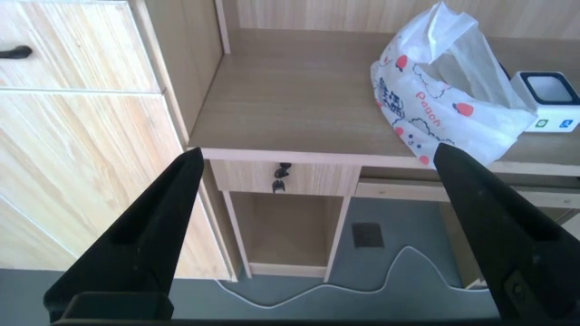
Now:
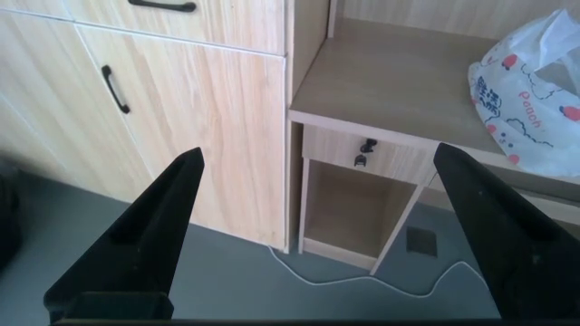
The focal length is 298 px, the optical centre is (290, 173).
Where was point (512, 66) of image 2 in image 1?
[404, 67]
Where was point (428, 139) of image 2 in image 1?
[340, 154]
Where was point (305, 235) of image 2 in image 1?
[250, 261]
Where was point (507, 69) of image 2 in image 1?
[401, 70]
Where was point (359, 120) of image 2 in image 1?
[266, 146]
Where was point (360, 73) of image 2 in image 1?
[263, 90]
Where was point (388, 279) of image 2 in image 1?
[342, 282]
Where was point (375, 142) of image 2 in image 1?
[289, 165]
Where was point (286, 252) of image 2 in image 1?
[235, 280]
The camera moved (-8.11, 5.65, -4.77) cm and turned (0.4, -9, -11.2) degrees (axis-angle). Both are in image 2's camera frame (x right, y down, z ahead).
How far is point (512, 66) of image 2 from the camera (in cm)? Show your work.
Same point in image 1: (404, 67)
Lens distortion: small
With the camera's turn undone = (404, 67) rotated by (-0.4, 9, 11.2) degrees = (481, 92)
Disparity in x = 481 - 512 = -31 px
Pixels from centre = 481 - 290 = 191 px
Depth = (focal length * move right - pixels from centre * move ahead) / disparity = (298 * (-8.11) - 191 * (-4.77)) / (-31) = (-2416.78 - (-911.07)) / (-31) = -1505.71 / (-31) = 48.6 cm
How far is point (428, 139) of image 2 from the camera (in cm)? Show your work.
Same point in image 1: (340, 154)
Lens distortion: small
With the camera's turn undone = (340, 154) rotated by (-0.4, 9, 11.2) degrees = (392, 171)
Disparity in x = 392 - 428 = -36 px
Pixels from centre = 392 - 290 = 102 px
Depth = (focal length * move right - pixels from centre * move ahead) / disparity = (298 * (-8.11) - 102 * (-4.77)) / (-36) = (-2416.78 - (-486.54)) / (-36) = -1930.24 / (-36) = 53.6 cm
